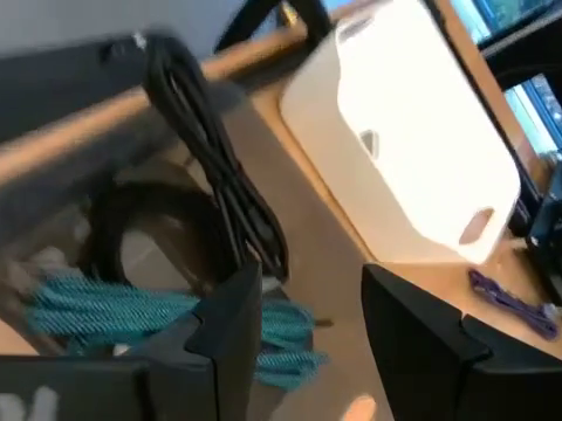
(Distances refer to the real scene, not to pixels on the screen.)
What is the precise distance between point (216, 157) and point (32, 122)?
0.113 m

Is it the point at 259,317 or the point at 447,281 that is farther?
the point at 447,281

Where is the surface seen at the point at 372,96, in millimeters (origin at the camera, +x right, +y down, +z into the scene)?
(88, -109, 368)

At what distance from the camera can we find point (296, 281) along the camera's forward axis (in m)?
0.281

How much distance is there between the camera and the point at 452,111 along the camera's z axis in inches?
13.59

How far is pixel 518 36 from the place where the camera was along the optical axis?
66.1 centimetres

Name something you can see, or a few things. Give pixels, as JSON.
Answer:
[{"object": "coiled black cable", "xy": [221, 176]}, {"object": "teal cable", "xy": [123, 309]}]

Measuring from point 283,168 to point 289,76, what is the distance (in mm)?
85

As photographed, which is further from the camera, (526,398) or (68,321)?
(68,321)

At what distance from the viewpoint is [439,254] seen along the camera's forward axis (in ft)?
0.931

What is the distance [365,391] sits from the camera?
293 millimetres

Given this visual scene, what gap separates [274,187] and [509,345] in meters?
0.234

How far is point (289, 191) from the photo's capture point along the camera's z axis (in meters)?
0.297

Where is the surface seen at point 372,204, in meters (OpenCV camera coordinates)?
(0.070, -0.005, 0.295)

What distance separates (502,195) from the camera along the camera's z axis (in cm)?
33.4

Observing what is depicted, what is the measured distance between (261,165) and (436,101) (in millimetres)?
179

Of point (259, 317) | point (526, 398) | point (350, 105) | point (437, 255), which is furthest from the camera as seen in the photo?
point (350, 105)

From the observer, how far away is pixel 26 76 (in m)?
0.204
